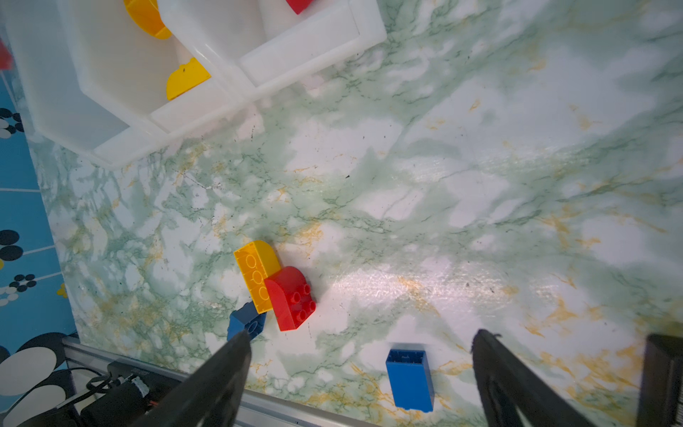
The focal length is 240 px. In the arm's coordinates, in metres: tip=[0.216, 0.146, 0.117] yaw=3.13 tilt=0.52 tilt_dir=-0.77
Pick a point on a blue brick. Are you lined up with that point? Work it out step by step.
Blue brick: pixel (406, 362)
Spot straight below the gripper: (408, 259)
Error right in the picture ≈ 0.001 m
Error up in the picture ≈ -0.080 m
Picture right, in the arm's axes = (cos(yaw), sin(yaw)) = (cos(3.13), sin(3.13)) = (-1.000, 0.012)
Picture up, in the arm's axes = (-sin(yaw), cos(yaw)) = (-0.012, -1.000)
Move = error right · picture right + error up · picture up = 0.001 · (-1.000, 0.012) + (-0.080) · (-0.012, -1.000) = (0.000, 0.080) m
Target = tip + move = (0.216, 0.146) + (0.000, 0.080) = (0.216, 0.226) m
Distance to move = √(0.000² + 0.080²) = 0.080 m
Lined up (within 0.02 m)? 0.080 ≥ 0.02, so no
